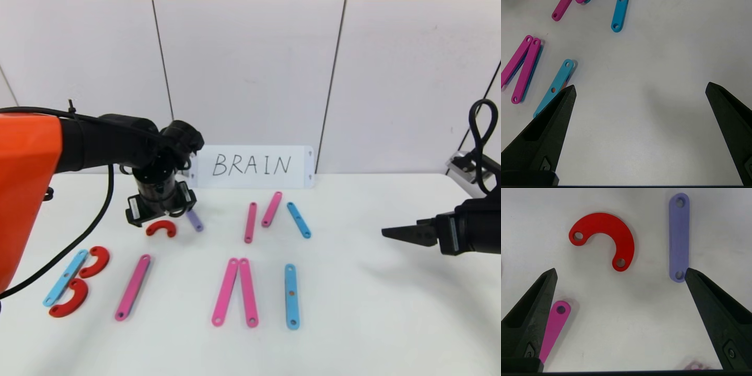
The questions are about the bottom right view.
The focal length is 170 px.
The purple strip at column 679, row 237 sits 6.8in from the camera.
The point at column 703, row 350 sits 8.5in from the camera.
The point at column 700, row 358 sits 8.6in from the camera.
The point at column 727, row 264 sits 7.7in from the camera.
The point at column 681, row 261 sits 7.1in from the camera.
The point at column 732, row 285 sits 7.9in from the camera.
